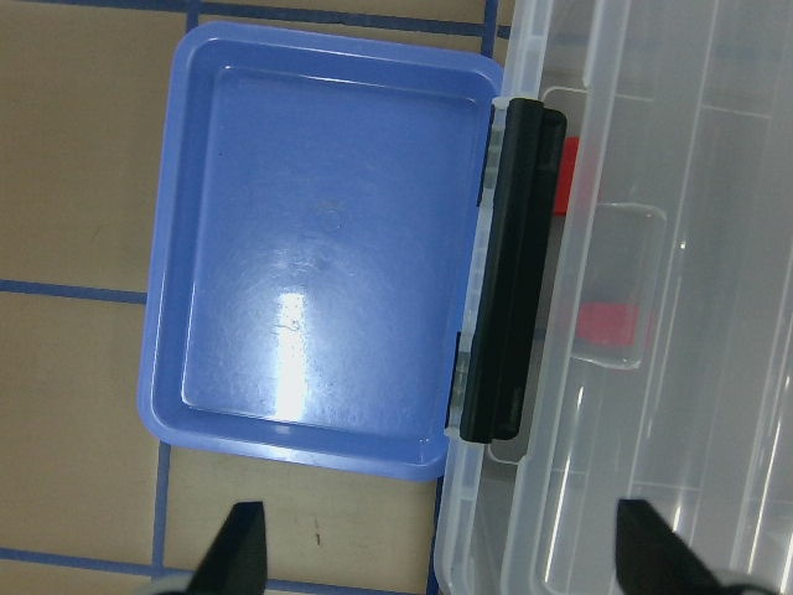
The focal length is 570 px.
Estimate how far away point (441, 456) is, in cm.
46.0
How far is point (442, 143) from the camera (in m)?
0.461
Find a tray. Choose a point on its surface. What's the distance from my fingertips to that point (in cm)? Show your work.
Where the fingertips would meet: pixel (444, 505), depth: about 16.0 cm
Tray: pixel (316, 311), depth: about 47.5 cm
Ahead = object depth - fingertip depth = 47.5 - 16.0 = 31.5 cm
Right of the fingertips: about -8.2 cm
Down from the fingertips: about -4.6 cm
Distance = sqrt(ahead^2 + right^2 + down^2) = sqrt(31.5^2 + (-8.2)^2 + (-4.6)^2) = 32.9 cm
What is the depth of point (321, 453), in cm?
46.0
